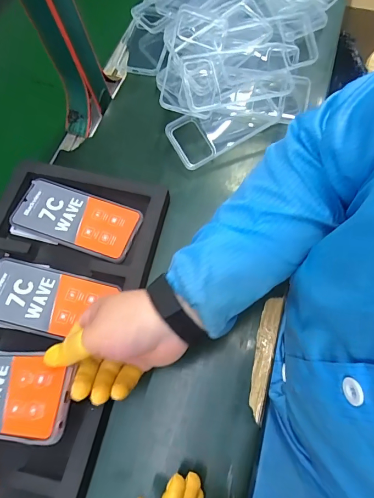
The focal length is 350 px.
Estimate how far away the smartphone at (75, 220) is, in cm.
47.5
